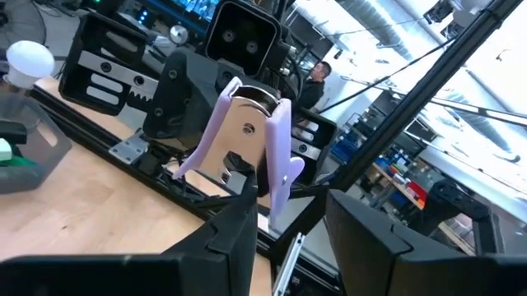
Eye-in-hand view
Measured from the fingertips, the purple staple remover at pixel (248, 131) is 1.4 inches away.
